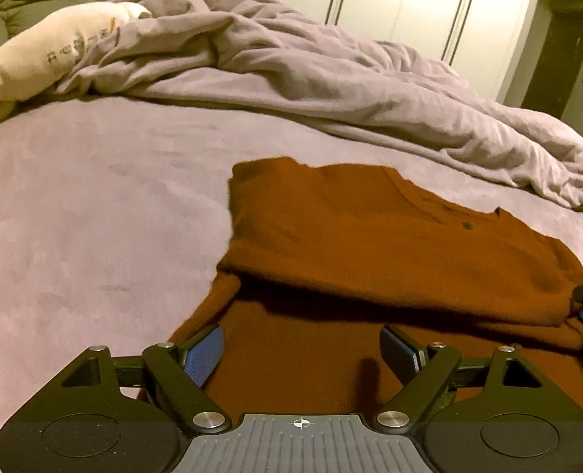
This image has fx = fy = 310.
The z-distance from the camera to the purple bedspread near <91, 212> is 24.1 cm.
The z-distance from the camera to the spot at pixel <242, 387> is 13.7 cm.
The z-distance from the camera to the spot at pixel <285, 137> is 43.9 cm.
The z-distance from the camera to the spot at pixel <418, 353> is 10.2 cm.
The z-distance from the camera to the spot at pixel <393, 217> is 26.6 cm.
The z-distance from the camera to the spot at pixel <64, 346> is 14.1 cm.
The distance between the lens and the spot at pixel <175, 320> is 17.9 cm.
